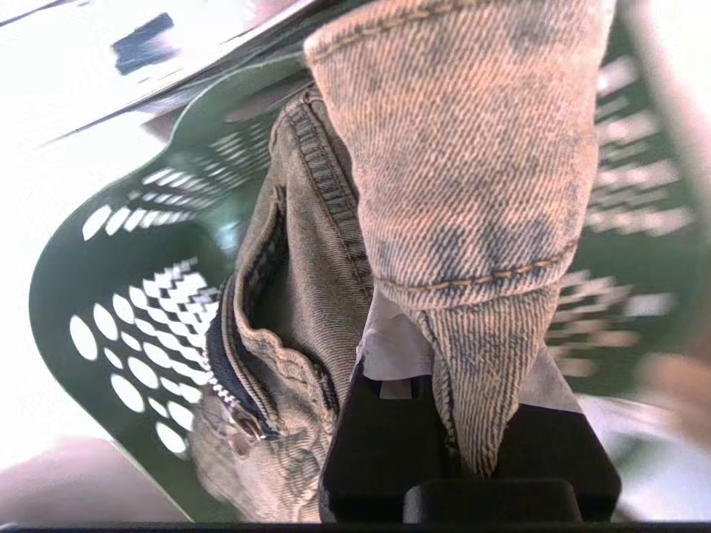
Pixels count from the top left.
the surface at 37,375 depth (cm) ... 53.5
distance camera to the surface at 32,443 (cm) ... 54.1
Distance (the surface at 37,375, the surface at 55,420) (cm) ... 5.3
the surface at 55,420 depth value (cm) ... 54.2
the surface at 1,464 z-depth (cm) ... 53.9
